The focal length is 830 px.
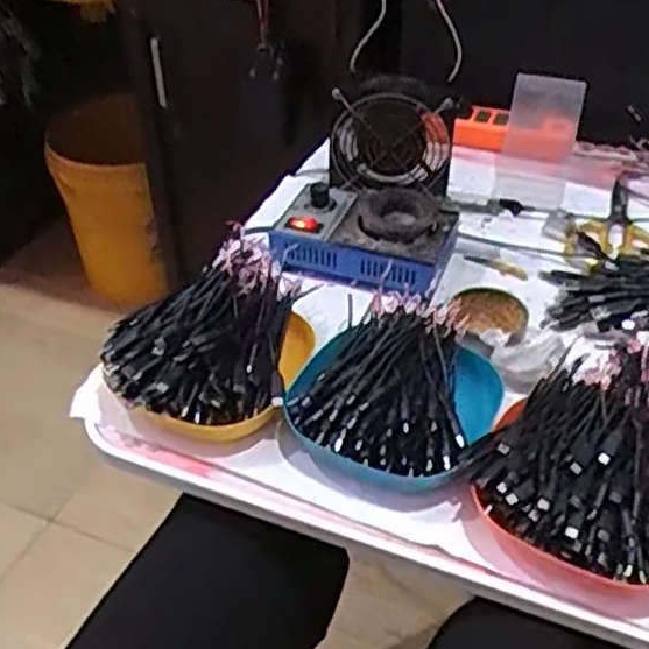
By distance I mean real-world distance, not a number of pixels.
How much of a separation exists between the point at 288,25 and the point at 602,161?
0.396m

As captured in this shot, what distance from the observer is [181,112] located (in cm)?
122.0

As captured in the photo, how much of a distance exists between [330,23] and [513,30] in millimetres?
228

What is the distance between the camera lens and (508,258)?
760 mm

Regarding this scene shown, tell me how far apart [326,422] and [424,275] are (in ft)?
0.584

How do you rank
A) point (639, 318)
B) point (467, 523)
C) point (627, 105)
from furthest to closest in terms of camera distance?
point (627, 105) → point (639, 318) → point (467, 523)

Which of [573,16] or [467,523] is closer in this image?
[467,523]

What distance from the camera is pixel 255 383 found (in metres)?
0.567

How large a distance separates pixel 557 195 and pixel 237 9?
45.0 centimetres

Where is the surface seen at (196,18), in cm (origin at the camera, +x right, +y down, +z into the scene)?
(-16.2, -38.7, 104.6)

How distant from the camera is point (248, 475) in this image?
1.895 ft

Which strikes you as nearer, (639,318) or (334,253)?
(639,318)

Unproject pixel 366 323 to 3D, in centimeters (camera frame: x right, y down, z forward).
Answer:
(3.2, -0.1, 63.6)

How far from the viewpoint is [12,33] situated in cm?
118.5

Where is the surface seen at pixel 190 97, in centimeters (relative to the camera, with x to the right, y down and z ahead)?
(-19.1, -32.4, 118.6)

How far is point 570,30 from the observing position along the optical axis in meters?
0.866

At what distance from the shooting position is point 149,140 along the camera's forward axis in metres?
1.260

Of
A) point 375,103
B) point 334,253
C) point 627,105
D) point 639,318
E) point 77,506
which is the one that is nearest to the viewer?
point 639,318

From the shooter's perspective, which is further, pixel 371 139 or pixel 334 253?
pixel 371 139

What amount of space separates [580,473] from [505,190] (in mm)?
428

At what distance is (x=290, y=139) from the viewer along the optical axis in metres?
1.140

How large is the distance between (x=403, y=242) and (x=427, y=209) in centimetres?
3.7

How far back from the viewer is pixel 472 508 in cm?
53.4
